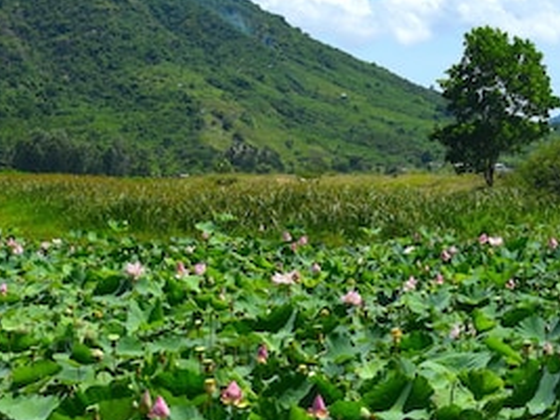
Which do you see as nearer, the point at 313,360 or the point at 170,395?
the point at 170,395

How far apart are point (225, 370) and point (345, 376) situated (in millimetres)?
427

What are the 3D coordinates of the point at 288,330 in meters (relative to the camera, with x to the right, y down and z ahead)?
(0.04, 0.52, 4.50)

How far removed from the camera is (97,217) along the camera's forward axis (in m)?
18.5

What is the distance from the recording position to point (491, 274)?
6.32 m

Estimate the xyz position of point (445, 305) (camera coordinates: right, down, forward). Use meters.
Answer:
(0.81, 0.47, 5.23)

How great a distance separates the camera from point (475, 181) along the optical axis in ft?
142

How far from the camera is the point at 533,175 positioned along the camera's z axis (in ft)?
108

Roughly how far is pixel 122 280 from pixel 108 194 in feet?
51.9

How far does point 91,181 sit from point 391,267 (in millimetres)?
22312

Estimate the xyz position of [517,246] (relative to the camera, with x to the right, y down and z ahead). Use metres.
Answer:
(1.92, 0.31, 8.70)

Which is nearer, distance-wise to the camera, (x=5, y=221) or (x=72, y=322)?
(x=72, y=322)

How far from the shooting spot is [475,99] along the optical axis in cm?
4888

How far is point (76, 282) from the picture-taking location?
6.89 meters

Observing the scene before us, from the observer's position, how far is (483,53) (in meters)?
48.2

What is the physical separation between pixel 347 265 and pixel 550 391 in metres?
5.04

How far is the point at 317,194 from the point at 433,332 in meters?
14.6

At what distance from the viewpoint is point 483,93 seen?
48.7 meters

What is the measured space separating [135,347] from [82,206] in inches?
619

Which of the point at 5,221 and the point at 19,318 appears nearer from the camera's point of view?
the point at 19,318

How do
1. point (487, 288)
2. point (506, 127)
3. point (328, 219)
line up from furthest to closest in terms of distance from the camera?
1. point (506, 127)
2. point (328, 219)
3. point (487, 288)

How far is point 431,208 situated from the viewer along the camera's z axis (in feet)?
58.7

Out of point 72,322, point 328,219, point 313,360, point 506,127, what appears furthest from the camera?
point 506,127
